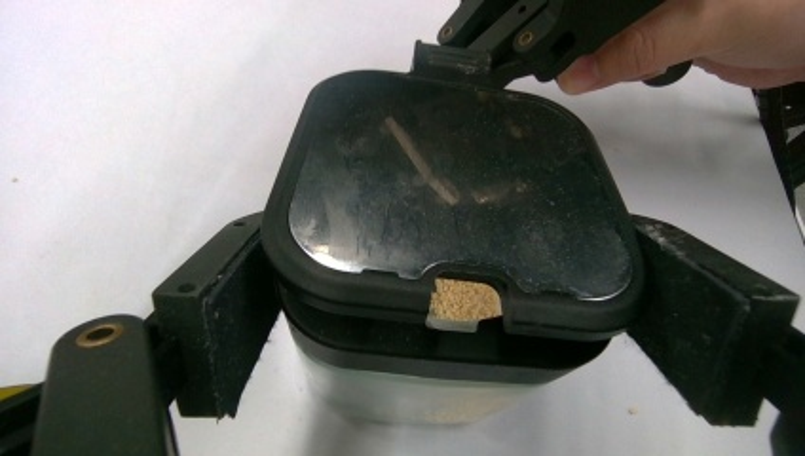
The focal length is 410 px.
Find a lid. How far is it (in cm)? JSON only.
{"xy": [445, 179], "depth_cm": 8.2}
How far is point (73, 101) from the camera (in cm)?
20.8
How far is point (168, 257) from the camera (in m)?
0.170
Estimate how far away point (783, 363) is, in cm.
6.1
